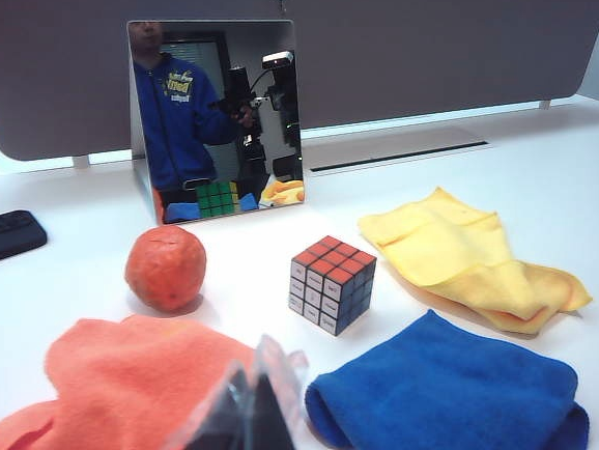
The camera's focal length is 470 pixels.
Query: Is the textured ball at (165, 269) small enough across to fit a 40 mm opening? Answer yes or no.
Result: No.
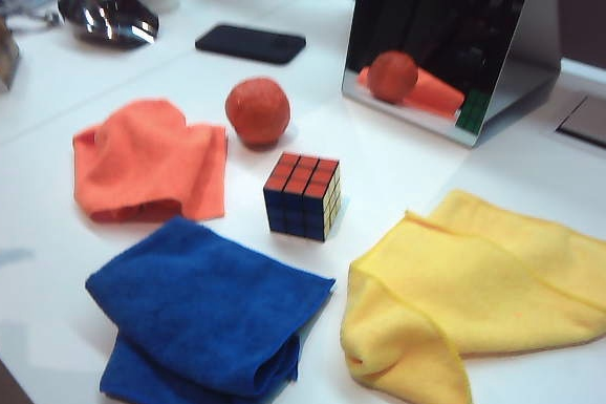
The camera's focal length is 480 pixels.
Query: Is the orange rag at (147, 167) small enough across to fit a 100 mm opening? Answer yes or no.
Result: No.
